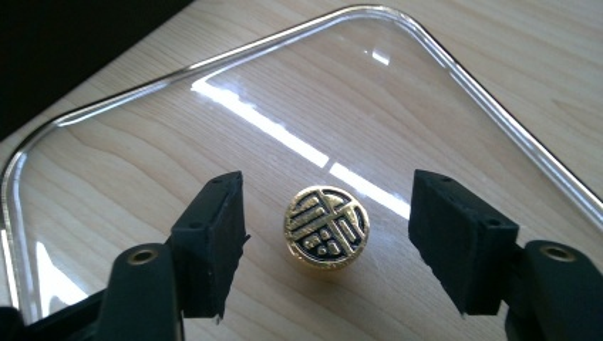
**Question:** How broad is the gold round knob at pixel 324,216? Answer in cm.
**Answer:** approximately 3.2 cm

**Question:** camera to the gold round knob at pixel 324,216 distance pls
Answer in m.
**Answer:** approximately 0.120 m

